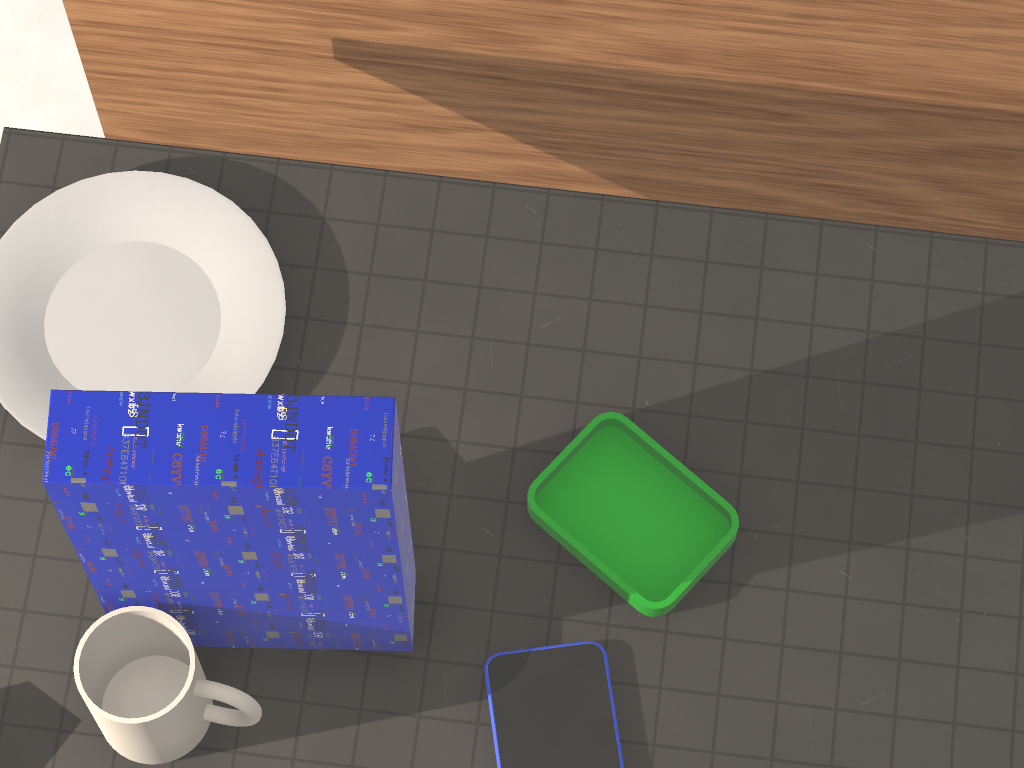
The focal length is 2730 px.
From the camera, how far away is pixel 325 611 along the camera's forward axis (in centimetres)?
158.9

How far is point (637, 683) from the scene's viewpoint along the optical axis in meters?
1.66

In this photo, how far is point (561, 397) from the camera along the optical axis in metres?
1.73

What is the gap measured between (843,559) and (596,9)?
0.44 metres

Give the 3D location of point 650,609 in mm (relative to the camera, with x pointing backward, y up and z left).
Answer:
(-1658, -137, -84)

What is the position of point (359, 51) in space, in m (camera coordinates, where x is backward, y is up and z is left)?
(-1.983, 0.241, 0.111)

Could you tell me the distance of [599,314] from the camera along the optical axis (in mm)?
1746

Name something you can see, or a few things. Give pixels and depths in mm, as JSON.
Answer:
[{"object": "box", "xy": [240, 513], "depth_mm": 1428}, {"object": "mug", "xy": [147, 678], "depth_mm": 1654}]

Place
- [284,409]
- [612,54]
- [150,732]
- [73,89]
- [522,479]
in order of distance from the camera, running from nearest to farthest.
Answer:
[284,409], [150,732], [522,479], [612,54], [73,89]

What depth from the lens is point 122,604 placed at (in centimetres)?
158.6

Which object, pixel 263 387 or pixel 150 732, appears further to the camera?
pixel 263 387

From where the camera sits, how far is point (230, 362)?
1723mm

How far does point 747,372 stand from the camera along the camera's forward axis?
1731 mm

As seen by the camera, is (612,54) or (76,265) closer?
(76,265)

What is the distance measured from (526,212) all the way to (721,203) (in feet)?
1.32

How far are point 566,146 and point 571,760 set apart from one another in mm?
608

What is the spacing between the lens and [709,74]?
194.9cm

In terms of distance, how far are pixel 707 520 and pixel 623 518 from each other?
5.2cm
